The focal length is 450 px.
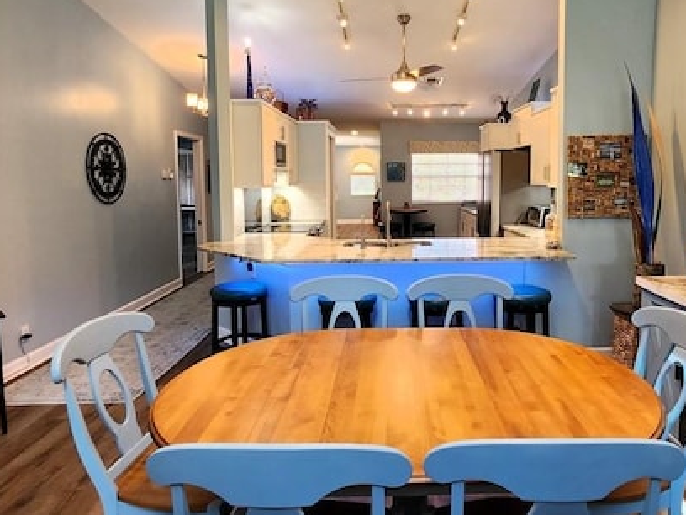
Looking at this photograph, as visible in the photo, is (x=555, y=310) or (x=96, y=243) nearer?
(x=555, y=310)

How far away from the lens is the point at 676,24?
266 cm

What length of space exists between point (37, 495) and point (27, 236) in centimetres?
218

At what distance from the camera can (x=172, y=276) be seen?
663 cm

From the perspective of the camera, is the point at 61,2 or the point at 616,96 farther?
the point at 61,2

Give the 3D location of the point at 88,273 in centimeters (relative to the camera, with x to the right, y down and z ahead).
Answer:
(-234, 10, 472)

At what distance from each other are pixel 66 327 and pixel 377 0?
4000mm

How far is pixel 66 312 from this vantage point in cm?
443

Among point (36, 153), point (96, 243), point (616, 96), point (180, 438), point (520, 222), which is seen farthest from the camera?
point (520, 222)

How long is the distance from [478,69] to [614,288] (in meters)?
3.78

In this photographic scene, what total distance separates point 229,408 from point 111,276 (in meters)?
4.19

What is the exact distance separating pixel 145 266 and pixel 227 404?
4.79m

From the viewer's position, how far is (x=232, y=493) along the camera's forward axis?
971 millimetres

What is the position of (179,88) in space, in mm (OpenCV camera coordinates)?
(-2298, -2491, 6674)

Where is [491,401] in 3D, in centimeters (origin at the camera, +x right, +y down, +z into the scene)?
(47, 43, 137)

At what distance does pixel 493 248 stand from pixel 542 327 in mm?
659

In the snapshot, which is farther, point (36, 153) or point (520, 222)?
point (520, 222)

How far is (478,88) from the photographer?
6.57m

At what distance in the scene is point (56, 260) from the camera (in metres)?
4.26

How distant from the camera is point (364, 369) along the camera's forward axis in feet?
5.46

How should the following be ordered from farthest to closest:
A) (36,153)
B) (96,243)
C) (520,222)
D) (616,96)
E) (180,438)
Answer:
(520,222) > (96,243) > (36,153) > (616,96) > (180,438)

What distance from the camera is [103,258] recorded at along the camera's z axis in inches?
195

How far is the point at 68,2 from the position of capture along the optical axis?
13.5 ft
